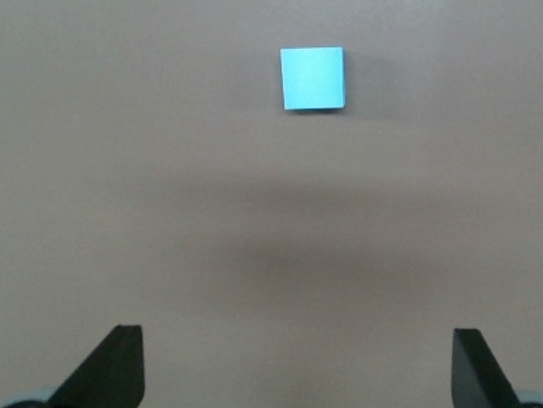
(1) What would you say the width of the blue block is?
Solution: 63 mm
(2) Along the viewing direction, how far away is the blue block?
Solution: 533 mm
